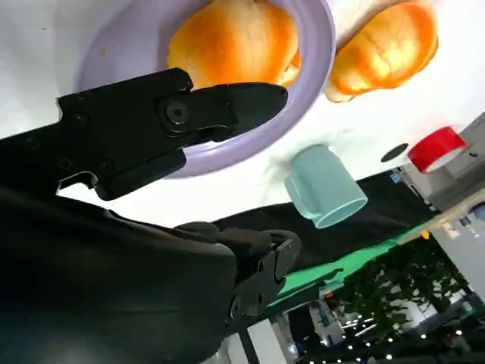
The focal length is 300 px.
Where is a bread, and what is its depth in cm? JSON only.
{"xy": [231, 42], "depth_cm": 16.8}
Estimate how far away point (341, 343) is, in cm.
485.6
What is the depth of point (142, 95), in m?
0.08
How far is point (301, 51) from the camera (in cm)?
23.8
